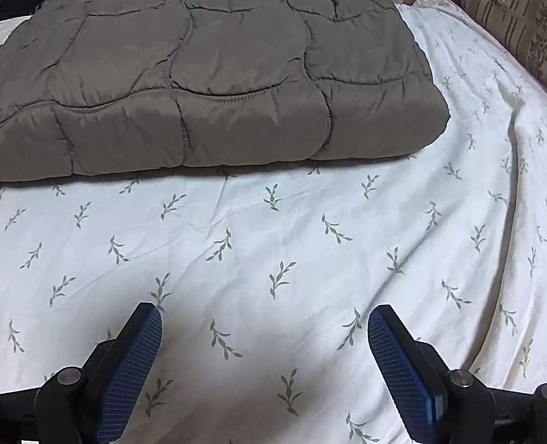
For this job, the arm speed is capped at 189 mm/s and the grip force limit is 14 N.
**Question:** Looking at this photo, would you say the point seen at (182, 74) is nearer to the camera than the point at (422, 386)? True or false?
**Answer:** False.

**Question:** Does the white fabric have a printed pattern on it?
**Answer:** Yes, small leafy sprigs

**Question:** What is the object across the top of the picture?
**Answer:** A puffy, quilted grey-brown item

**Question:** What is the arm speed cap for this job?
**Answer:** The arm speed is capped at 189 mm/s.

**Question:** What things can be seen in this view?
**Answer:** A puffy quilted grey-brown item, a white sheet with a leafy sprig print, and two dark gripper fingers are in view.

